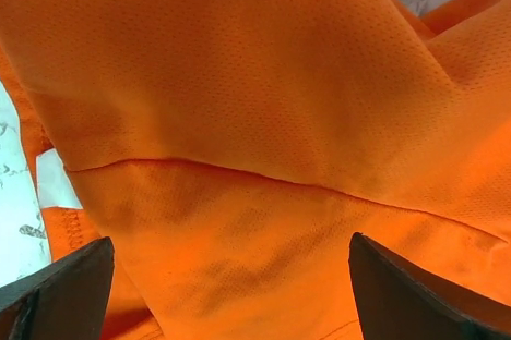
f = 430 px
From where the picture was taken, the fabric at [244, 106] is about thirteen centimetres away.
